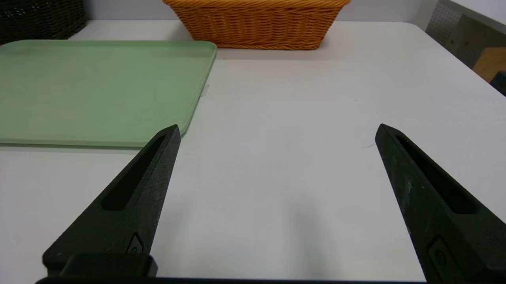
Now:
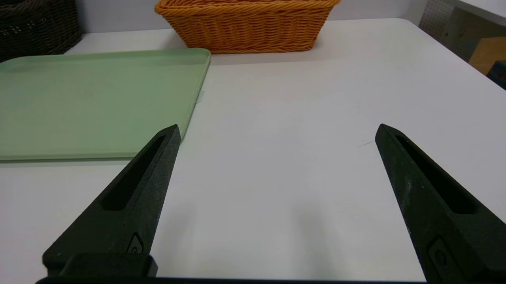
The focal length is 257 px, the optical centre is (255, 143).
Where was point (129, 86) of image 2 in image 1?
[133, 76]
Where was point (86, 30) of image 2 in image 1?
[91, 17]
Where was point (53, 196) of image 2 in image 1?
[52, 182]
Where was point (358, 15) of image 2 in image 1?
[366, 17]
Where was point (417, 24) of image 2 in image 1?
[424, 30]
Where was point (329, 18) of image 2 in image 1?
[337, 18]
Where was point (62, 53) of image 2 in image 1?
[66, 38]
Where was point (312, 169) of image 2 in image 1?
[315, 169]
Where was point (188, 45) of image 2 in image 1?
[194, 38]
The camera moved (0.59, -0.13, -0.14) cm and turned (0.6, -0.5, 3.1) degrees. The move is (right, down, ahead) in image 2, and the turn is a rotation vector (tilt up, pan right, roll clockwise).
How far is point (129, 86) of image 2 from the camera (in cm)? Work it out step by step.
Match in image 1: (133, 76)
Lens distortion: small
Without the rotation = (133, 76) rotated by (-0.6, 0.5, -3.1) degrees = (133, 86)
Disparity in x = 133 − 129 = 4 px, too small to triangulate
Estimated depth ≈ 38.0 cm
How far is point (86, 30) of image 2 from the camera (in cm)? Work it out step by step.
Match in image 1: (91, 17)
Lens distortion: small
Without the rotation = (91, 17) rotated by (-0.6, 0.5, -3.1) degrees = (89, 30)
Disparity in x = 89 − 86 = 3 px, too small to triangulate
Estimated depth ≈ 59.8 cm
